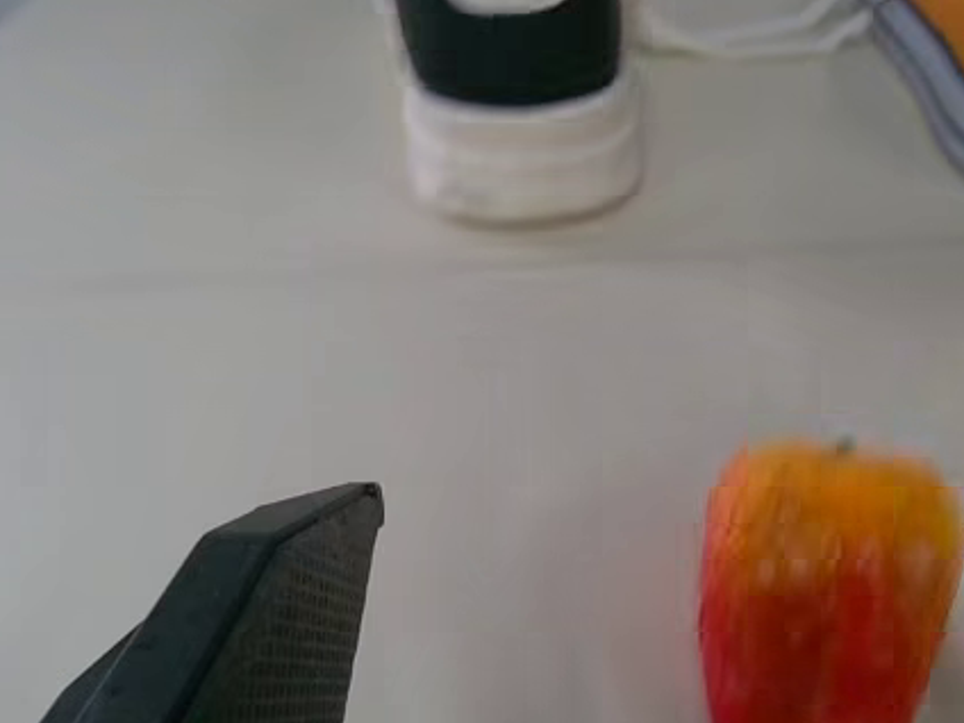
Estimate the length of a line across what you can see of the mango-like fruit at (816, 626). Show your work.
Physical size ≈ 4.4 cm
Edge pixels: (699, 617), (944, 637)
Size in pixels = sqrt((944 - 699)^2 + (637 - 617)^2) = 246 px
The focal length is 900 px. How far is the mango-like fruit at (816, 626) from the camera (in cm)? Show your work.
Depth = focal length * physical size / size in pixels = 900 * 4.4 / 246 = 16.1 cm
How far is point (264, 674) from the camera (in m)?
0.070
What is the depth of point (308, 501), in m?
0.091
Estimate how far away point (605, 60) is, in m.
0.298
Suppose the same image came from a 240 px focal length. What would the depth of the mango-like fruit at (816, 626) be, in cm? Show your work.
Depth = focal length * physical size / size in pixels = 240 * 4.4 / 246 = 4.3 cm
